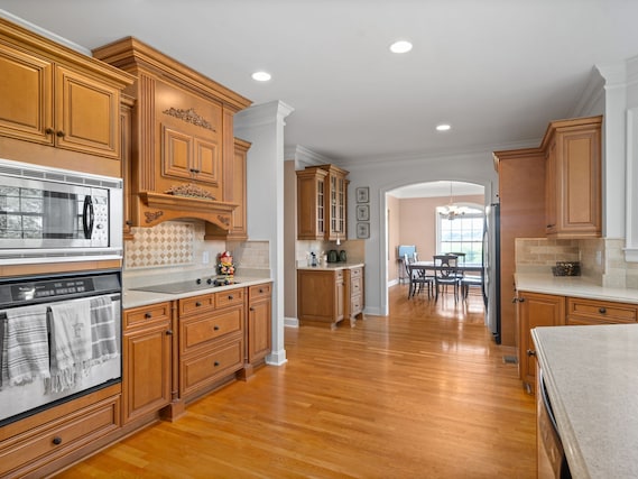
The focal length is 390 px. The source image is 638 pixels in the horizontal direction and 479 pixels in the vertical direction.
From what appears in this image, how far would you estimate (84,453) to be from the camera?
2.26 meters

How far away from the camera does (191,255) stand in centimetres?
384

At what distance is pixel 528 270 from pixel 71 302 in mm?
4305

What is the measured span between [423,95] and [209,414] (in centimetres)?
328

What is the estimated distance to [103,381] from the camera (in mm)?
2271

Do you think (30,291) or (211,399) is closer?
(30,291)

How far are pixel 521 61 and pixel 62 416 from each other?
12.5 feet

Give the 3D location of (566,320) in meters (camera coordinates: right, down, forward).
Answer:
(1.83, 0.59, 2.83)

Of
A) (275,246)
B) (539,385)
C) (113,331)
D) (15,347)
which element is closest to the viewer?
(539,385)

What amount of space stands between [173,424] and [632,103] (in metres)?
4.14

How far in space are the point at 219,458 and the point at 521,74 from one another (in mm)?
3597

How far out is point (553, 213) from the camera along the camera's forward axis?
140 inches

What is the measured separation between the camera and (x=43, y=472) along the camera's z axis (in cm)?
204

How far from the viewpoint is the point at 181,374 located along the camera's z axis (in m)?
2.81

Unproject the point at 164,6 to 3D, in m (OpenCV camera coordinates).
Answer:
(-0.89, -1.35, 2.25)

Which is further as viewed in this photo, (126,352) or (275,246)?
(275,246)

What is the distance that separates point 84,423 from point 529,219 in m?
4.36

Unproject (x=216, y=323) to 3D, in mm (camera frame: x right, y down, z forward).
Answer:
(-824, 680, 3144)

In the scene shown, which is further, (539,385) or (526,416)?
(526,416)

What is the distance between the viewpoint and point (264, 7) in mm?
2267

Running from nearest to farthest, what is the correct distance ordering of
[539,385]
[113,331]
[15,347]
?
[539,385], [15,347], [113,331]

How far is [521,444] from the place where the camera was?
2.35 meters

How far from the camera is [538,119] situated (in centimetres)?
439
